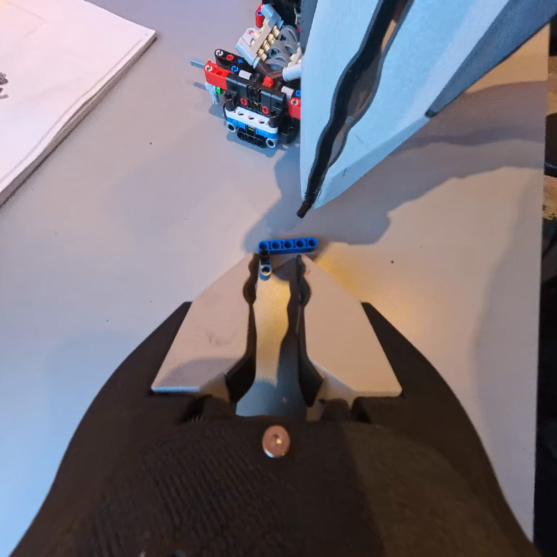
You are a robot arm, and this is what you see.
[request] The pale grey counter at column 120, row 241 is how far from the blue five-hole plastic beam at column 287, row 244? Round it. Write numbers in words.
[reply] Eleven centimetres
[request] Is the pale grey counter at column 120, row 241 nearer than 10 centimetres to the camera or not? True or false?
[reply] False
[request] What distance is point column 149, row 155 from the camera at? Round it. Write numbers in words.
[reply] Seventeen centimetres
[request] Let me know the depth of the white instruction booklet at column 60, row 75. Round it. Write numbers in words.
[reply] Eighteen centimetres
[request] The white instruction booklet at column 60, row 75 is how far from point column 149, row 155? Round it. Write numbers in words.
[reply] Ten centimetres
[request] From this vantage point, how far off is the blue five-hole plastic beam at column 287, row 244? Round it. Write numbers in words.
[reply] Sixteen centimetres
